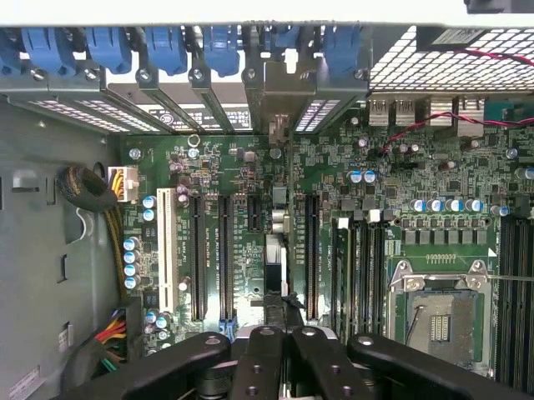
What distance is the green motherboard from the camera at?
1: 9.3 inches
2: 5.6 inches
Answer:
1
